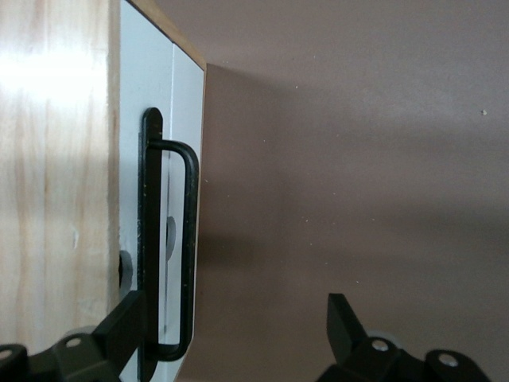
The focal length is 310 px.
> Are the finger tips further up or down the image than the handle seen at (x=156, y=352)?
Up
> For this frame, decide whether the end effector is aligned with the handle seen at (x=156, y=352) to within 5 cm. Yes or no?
No
